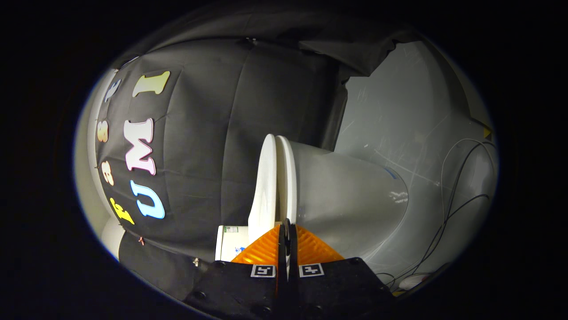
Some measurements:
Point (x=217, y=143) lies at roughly 617 millimetres from the camera.
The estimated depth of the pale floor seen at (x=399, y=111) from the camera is 325 millimetres.
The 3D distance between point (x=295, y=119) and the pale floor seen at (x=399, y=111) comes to 472 millimetres.
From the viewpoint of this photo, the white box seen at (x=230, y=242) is 371 millimetres away.
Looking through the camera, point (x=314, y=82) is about 620 millimetres away.
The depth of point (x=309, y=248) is 91 millimetres.
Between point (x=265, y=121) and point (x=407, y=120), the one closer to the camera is point (x=407, y=120).
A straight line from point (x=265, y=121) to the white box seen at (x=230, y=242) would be 580 millimetres long.
